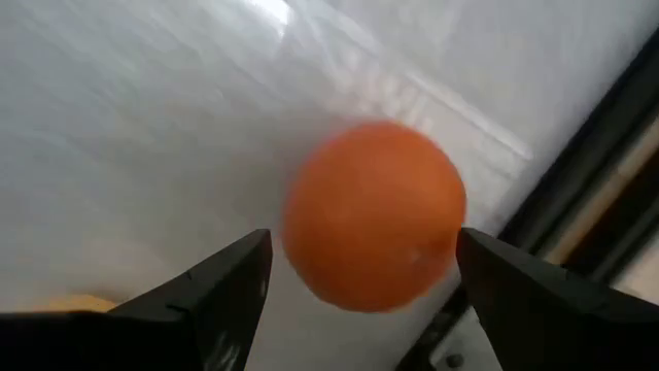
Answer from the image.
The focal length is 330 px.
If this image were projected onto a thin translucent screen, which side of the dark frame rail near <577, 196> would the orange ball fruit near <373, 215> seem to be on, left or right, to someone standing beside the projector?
left
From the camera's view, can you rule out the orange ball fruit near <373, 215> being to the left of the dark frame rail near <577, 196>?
no
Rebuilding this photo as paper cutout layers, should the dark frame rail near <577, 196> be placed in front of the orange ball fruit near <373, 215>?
no
